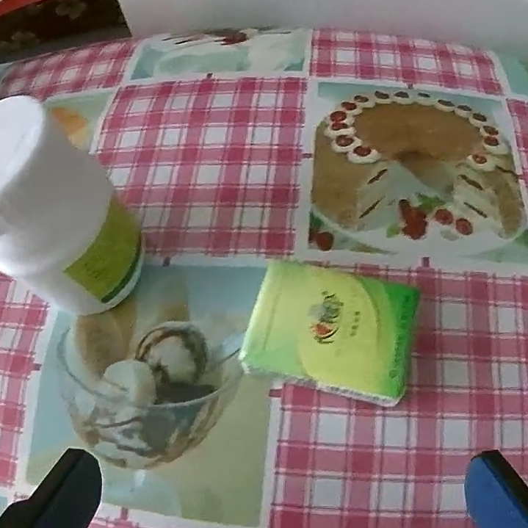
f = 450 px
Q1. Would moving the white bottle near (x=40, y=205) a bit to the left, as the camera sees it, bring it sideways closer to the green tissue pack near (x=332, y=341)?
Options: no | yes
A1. no

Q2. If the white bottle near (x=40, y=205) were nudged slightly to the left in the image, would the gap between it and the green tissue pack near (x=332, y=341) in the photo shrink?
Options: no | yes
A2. no

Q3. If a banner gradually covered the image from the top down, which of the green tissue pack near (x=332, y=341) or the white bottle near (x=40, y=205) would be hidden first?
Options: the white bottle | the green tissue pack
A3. the white bottle

